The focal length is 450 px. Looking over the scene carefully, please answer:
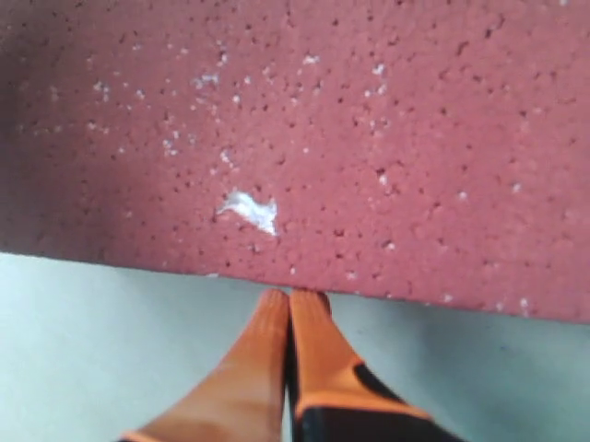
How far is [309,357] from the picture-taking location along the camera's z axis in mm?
83

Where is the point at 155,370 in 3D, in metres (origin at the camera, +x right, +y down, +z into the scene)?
(-0.058, 0.071, 0.192)

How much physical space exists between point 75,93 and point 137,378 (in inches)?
4.95

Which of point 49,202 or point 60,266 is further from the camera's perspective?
point 60,266

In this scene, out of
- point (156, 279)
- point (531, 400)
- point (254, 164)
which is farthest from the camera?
point (156, 279)

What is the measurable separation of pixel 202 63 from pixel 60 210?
57mm

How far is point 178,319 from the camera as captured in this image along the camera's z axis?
188 millimetres

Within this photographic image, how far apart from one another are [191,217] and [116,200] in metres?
0.022

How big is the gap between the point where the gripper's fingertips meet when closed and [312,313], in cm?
2.2

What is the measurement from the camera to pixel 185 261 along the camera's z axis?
0.119 m

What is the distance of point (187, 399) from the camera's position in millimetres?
69

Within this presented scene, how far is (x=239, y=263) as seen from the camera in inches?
4.54

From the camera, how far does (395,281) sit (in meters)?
0.106

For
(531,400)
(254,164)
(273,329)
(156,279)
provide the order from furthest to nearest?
1. (156,279)
2. (531,400)
3. (254,164)
4. (273,329)

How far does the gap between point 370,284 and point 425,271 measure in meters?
0.013

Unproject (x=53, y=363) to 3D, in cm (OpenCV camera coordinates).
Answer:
(-11.1, 7.5, 21.2)

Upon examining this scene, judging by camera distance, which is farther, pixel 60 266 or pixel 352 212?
pixel 60 266

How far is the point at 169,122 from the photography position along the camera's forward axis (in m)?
0.120

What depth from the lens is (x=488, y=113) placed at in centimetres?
10.0

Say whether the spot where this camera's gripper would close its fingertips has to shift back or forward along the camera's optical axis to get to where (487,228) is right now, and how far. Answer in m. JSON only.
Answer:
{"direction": "back", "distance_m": 0.019}

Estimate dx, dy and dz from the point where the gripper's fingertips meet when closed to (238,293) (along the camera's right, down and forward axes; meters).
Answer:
(-0.021, 0.004, 0.058)

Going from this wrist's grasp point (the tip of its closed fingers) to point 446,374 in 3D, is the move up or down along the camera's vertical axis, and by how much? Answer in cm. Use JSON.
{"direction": "down", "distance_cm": 2.5}

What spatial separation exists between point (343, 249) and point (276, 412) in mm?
49

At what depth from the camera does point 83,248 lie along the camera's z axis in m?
0.126

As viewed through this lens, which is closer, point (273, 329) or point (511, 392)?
point (273, 329)

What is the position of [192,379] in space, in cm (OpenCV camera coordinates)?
(-4.1, 7.2, 18.5)

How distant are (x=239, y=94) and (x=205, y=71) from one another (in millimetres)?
11
